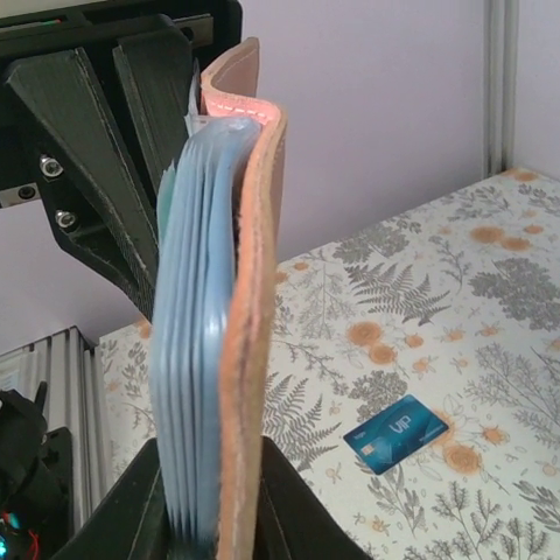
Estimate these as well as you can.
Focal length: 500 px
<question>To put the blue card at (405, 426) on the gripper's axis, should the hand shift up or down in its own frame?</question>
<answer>down</answer>
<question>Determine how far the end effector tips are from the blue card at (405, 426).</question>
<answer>447mm</answer>
